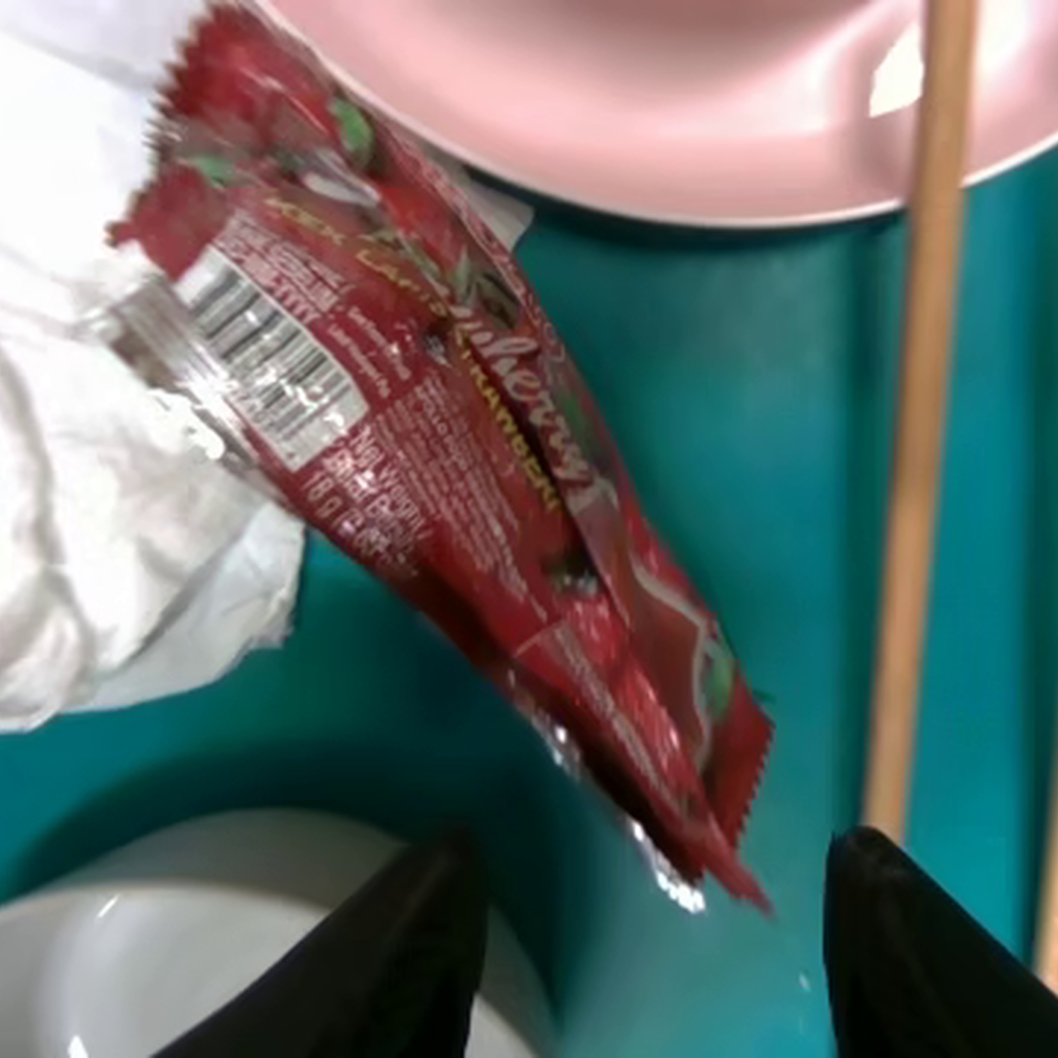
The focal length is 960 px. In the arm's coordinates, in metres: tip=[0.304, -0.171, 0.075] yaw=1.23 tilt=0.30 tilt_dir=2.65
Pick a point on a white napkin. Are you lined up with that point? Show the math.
White napkin: pixel (60, 571)
Spot straight below the gripper: (637, 646)
Error right in the picture ≈ -0.088 m
Error up in the picture ≈ 0.020 m
Picture right, in the arm's axes = (cos(yaw), sin(yaw)) = (cos(1.23), sin(1.23)) = (0.334, 0.942)
Picture up, in the arm's axes = (-sin(yaw), cos(yaw)) = (-0.942, 0.334)
Move = error right · picture right + error up · picture up = -0.088 · (0.334, 0.942) + 0.020 · (-0.942, 0.334) = (-0.048, -0.076) m
New position = tip + move = (0.304, -0.171) + (-0.048, -0.076) = (0.256, -0.247) m
Distance to move = √((-0.048)² + (-0.076)²) = 0.090 m
Lined up (within 0.02 m)? 0.090 ≥ 0.02, so no
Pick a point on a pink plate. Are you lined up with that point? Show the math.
Pink plate: pixel (695, 113)
Spot straight below the gripper: (637, 646)
Error right in the picture ≈ 0.009 m
Error up in the picture ≈ 0.089 m
Picture right, in the arm's axes = (cos(yaw), sin(yaw)) = (cos(1.23), sin(1.23)) = (0.334, 0.942)
Picture up, in the arm's axes = (-sin(yaw), cos(yaw)) = (-0.942, 0.334)
Move = error right · picture right + error up · picture up = 0.009 · (0.334, 0.942) + 0.089 · (-0.942, 0.334) = (-0.081, 0.038) m
New position = tip + move = (0.304, -0.171) + (-0.081, 0.038) = (0.223, -0.133) m
Distance to move = √((-0.081)² + 0.038²) = 0.089 m
Lined up (within 0.02 m)? 0.089 ≥ 0.02, so no
